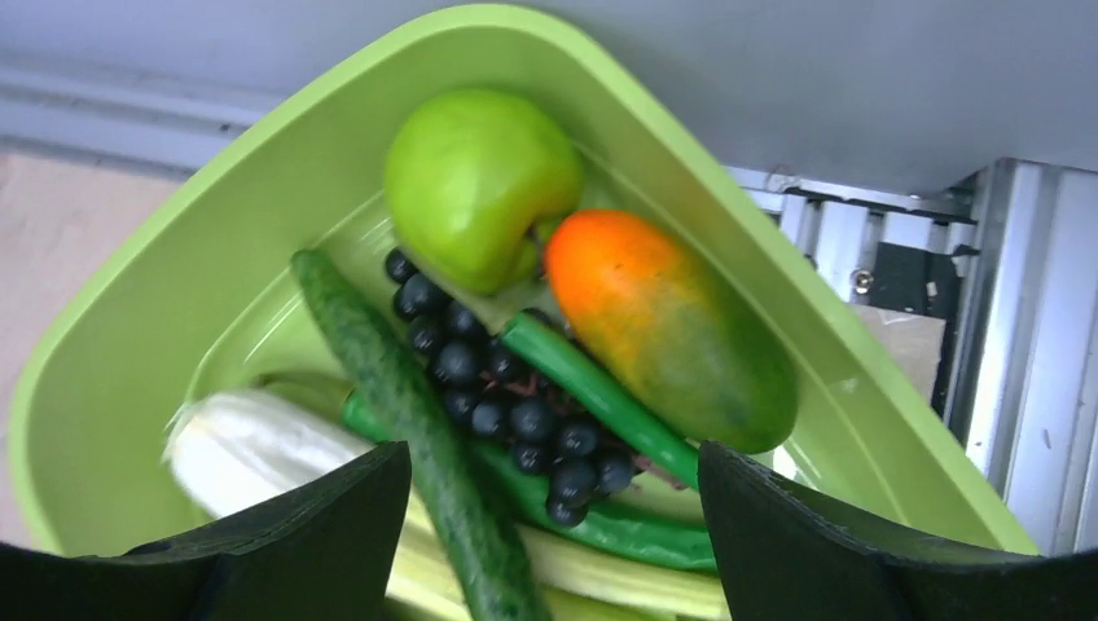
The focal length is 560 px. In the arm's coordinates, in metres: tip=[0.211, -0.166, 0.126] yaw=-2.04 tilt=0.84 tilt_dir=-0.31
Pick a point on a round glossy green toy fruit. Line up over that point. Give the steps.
Round glossy green toy fruit: at (482, 167)
Going straight down, the gripper lands at: (582, 427)
Gap right in the picture ≈ -0.033 m
Gap up in the picture ≈ 0.096 m
Picture right, in the arm's axes = (cos(yaw), sin(yaw)) = (cos(-2.04), sin(-2.04)) = (-0.452, -0.892)
Picture up, in the arm's axes = (-sin(yaw), cos(yaw)) = (0.892, -0.452)
Move = gap right × picture right + gap up × picture up = -0.033 × (-0.452, -0.892) + 0.096 × (0.892, -0.452) = (0.101, -0.014) m
Goal = tip + move = (0.211, -0.166) + (0.101, -0.014) = (0.312, -0.180) m
Distance to move = √(0.101² + (-0.014)²) = 0.102 m
Already lined up (within 0.02 m)? 0.102 ≥ 0.02, so no
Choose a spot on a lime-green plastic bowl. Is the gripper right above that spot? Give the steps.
Lime-green plastic bowl: at (184, 320)
Going straight down, the gripper lands at: (582, 427)
Gap right in the picture ≈ -0.173 m
Gap up in the picture ≈ 0.045 m
Picture right, in the arm's axes = (cos(yaw), sin(yaw)) = (cos(-2.04), sin(-2.04)) = (-0.452, -0.892)
Picture up, in the arm's axes = (-sin(yaw), cos(yaw)) = (0.892, -0.452)
Move = gap right × picture right + gap up × picture up = -0.173 × (-0.452, -0.892) + 0.045 × (0.892, -0.452) = (0.118, 0.134) m
Goal = tip + move = (0.211, -0.166) + (0.118, 0.134) = (0.329, -0.032) m
Distance to move = √(0.118² + 0.134²) = 0.179 m
Lined up (within 0.02 m)? 0.179 ≥ 0.02, so no
